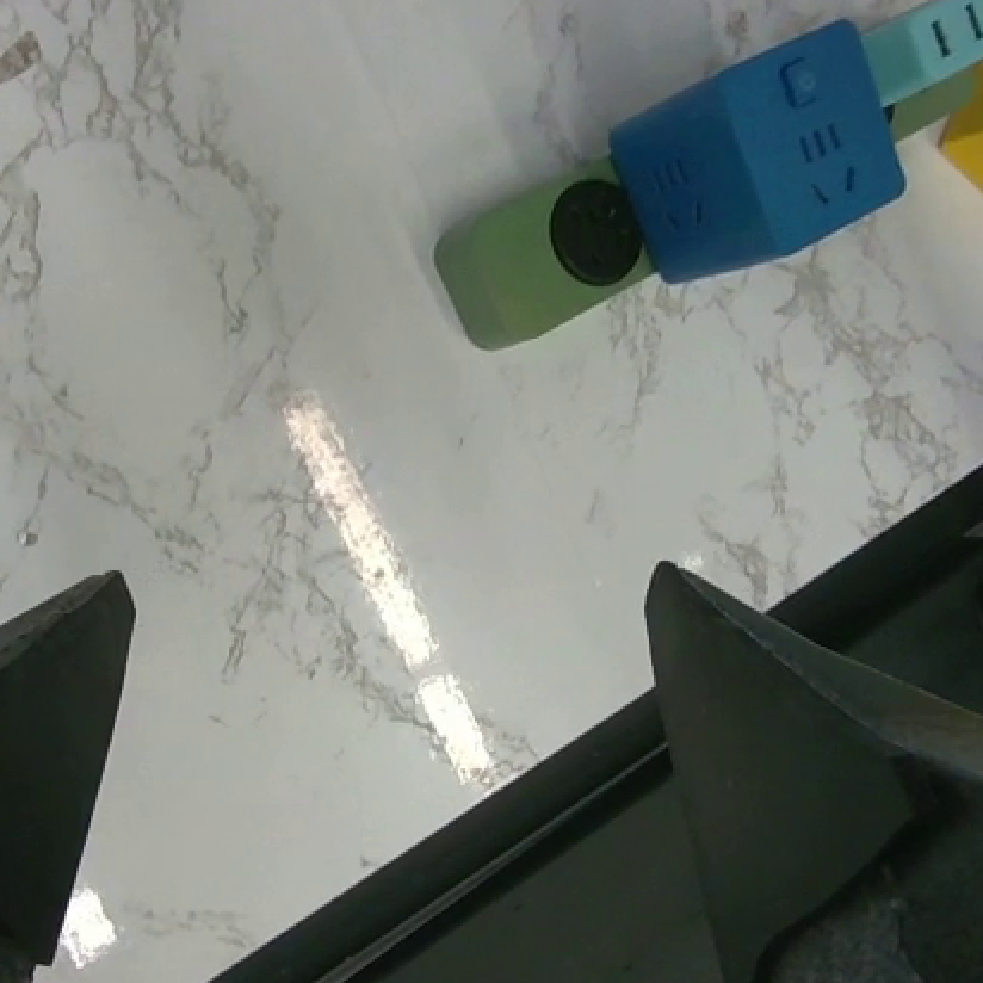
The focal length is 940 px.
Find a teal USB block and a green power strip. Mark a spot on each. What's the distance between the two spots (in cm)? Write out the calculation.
Teal USB block: pixel (946, 34), depth ≈ 32.0 cm
Green power strip: pixel (511, 285), depth ≈ 31.8 cm
Gap across the image ≈ 17.5 cm
Depth gap = 32.0 - 31.8 = 0.2 cm
Total distance = √(gap across the image² + depth gap²) = √(17.5² + 0.2²) = 17.5 cm
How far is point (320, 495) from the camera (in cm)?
32.7
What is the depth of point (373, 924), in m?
0.342
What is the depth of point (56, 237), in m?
0.295
